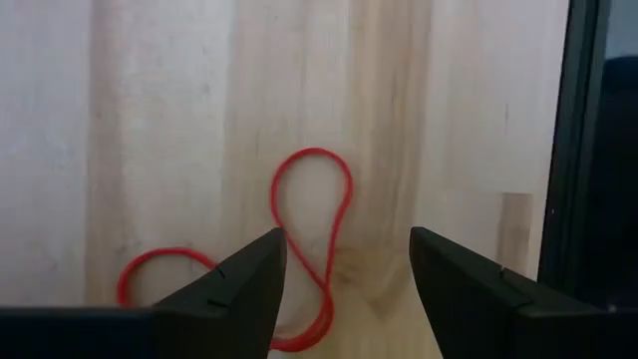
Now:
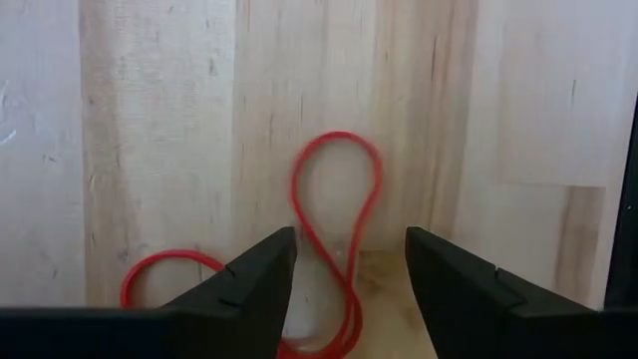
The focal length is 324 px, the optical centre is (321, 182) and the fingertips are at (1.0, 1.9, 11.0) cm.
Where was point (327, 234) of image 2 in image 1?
[303, 235]
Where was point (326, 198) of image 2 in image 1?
[302, 204]
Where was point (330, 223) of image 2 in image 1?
[306, 225]
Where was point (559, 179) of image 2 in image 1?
[497, 187]
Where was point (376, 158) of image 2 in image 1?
[346, 170]
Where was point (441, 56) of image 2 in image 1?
[400, 83]
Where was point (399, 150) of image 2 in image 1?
[365, 163]
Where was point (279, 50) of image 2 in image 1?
[265, 76]
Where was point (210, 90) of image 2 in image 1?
[206, 108]
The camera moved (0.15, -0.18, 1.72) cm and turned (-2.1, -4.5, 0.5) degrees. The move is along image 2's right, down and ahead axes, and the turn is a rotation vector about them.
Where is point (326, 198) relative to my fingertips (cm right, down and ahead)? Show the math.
In image 1: (302, 204)
Lens distortion: small
Corrected for the turn = (302, 204) rotated by (2.1, 4.5, -0.5) degrees = (328, 192)
Parallax in y = 192 - 198 = -6 px, too small to triangulate
Depth by eye: about 10.3 cm
Right of the camera = (x - centre x) * depth / focal length = (326 - 321) * 10.3 / 324 = 0.2 cm
Down from the camera = (y - centre y) * depth / focal length = (198 - 182) * 10.3 / 324 = 0.5 cm
Offset = (right, down, depth) - fingertips = (0.2, 0.5, 10.3) - (1.0, 1.9, 11.0) = (-0.8, -1.4, -0.7) cm
Between the fingers? maybe
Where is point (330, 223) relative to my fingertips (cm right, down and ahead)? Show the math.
In image 1: (306, 225)
Lens distortion: small
Corrected for the turn = (306, 225) rotated by (2.1, 4.5, -0.5) degrees = (332, 213)
Parallax in y = 213 - 223 = -10 px
Pixels from centre = 213 - 182 = 31 px
Depth = (focal length * move down - pixels from centre * move ahead) / parallax = (324 * (-0.18) - 31 * 1.72) / (-10) = (-58.32 - 53.32) / (-10) = -111.64 / (-10) = 11.2 cm
Right of the camera = (x - centre x) * depth / focal length = (330 - 321) * 11.2 / 324 = 0.3 cm
Down from the camera = (y - centre y) * depth / focal length = (223 - 182) * 11.2 / 324 = 1.4 cm
Offset = (right, down, depth) - fingertips = (0.3, 1.4, 11.2) - (1.0, 1.9, 11.0) = (-0.7, -0.5, 0.2) cm
Between the fingers? yes
